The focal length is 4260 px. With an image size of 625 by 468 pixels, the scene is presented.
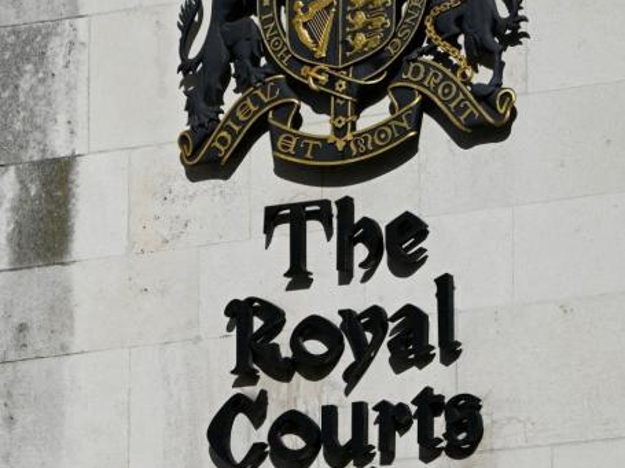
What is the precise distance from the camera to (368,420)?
2236cm

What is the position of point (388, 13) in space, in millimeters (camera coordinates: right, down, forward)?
(402, -1178, 22670)

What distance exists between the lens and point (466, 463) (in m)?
22.0

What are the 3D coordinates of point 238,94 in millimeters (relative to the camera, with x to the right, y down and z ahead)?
(-402, -760, 23133)

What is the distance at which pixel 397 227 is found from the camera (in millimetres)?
22457

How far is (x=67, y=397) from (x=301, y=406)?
146cm

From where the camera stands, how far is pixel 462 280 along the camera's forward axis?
22224mm

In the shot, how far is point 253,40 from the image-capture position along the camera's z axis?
23080 mm

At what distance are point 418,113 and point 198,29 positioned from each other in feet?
5.04

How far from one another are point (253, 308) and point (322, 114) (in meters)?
1.11

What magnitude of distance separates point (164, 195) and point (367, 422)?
1874mm

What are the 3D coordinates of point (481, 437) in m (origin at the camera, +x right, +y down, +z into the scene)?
(0.87, 1.05, 21.94)

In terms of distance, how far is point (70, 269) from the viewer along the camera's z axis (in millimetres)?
23512

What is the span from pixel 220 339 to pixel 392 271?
1073mm

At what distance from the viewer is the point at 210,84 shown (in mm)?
23171

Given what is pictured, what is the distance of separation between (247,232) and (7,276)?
153cm

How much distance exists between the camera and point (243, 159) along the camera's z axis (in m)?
23.1

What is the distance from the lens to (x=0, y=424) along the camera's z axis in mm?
23489
